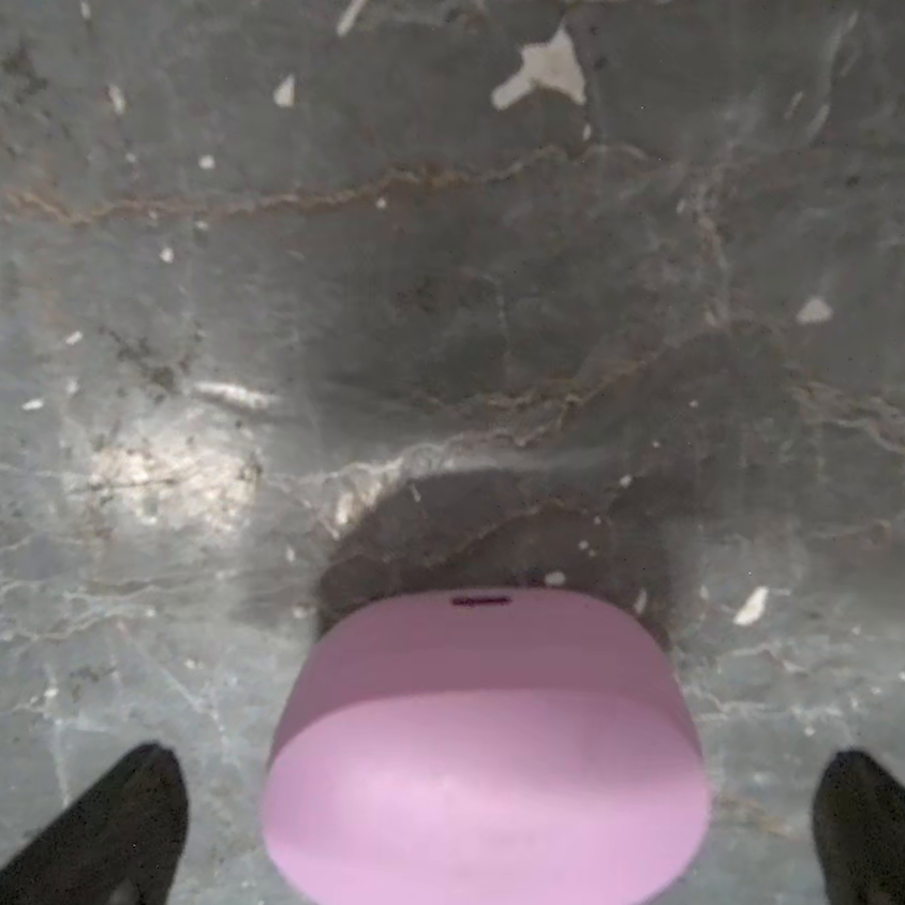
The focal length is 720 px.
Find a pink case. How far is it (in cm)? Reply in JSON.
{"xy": [487, 765], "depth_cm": 8.8}
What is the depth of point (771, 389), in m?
0.101
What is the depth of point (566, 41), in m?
0.085
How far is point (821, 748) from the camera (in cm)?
12.4
